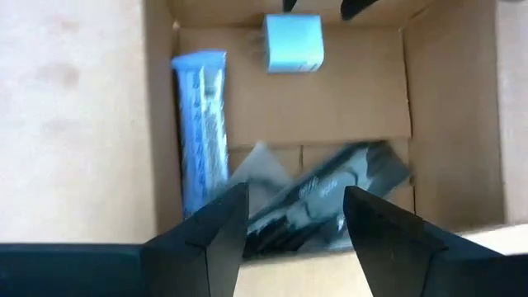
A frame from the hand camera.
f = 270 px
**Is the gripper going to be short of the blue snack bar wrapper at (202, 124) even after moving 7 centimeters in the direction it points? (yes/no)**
yes

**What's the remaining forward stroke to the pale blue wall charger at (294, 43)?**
around 12.9 centimeters

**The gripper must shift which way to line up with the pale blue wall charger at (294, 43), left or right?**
right

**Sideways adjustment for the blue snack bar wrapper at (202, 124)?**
left by 5.9 centimeters

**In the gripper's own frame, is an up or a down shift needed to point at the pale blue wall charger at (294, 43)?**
up

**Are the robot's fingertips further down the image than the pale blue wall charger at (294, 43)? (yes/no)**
yes

